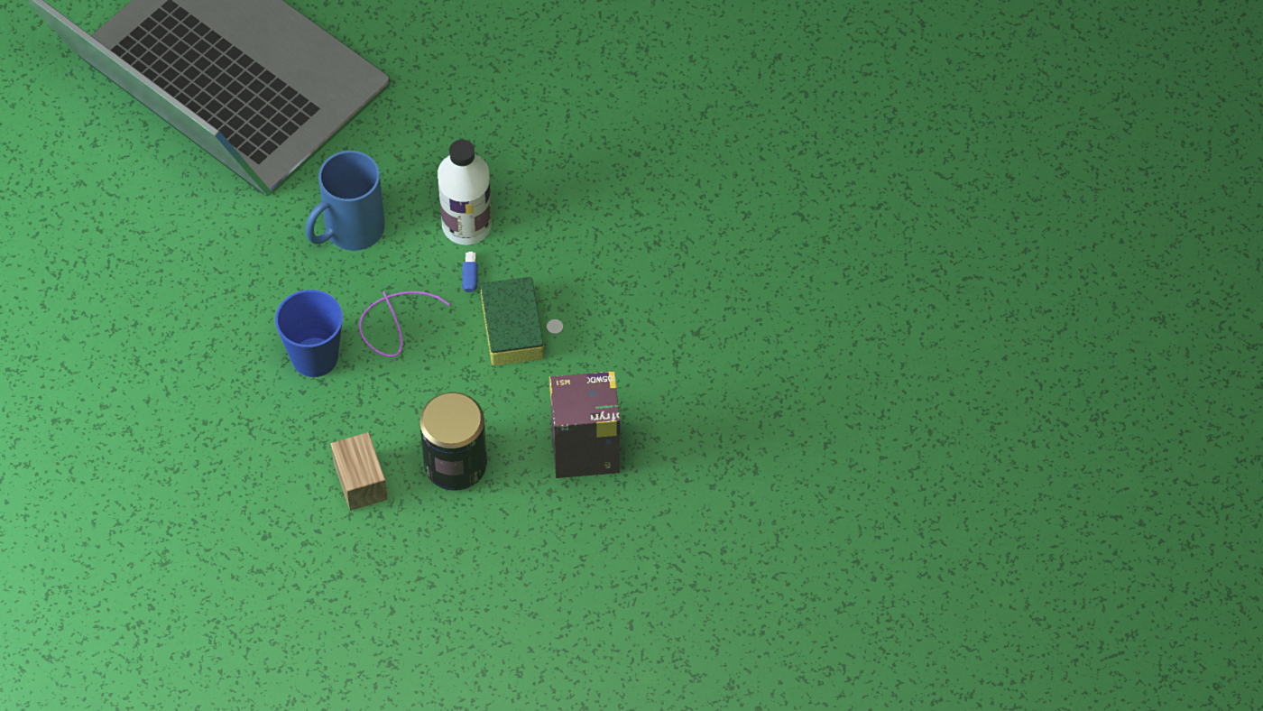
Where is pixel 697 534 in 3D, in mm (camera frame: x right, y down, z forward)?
(77, 208, 3710)

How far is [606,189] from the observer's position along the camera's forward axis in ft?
12.974

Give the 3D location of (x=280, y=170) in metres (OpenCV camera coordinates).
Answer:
(-0.434, -0.229, 3.952)

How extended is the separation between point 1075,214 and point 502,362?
0.735 metres

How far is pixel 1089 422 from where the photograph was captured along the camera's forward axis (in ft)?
12.434

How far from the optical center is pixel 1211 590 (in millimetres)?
3677

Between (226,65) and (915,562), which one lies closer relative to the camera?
(915,562)

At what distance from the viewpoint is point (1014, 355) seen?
383.6 centimetres

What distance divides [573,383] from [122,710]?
630 mm

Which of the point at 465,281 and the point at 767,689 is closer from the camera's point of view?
the point at 767,689

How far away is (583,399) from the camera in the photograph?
3657 millimetres

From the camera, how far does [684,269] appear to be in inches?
153.38

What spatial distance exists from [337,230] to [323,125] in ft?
0.580

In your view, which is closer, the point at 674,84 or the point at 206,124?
the point at 206,124

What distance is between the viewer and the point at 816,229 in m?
3.927

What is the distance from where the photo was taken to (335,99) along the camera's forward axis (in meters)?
4.007

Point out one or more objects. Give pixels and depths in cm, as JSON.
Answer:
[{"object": "cup", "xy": [310, 331], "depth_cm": 382.8}, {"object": "mug", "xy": [349, 202], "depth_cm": 381.5}]

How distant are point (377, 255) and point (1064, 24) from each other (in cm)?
93.3
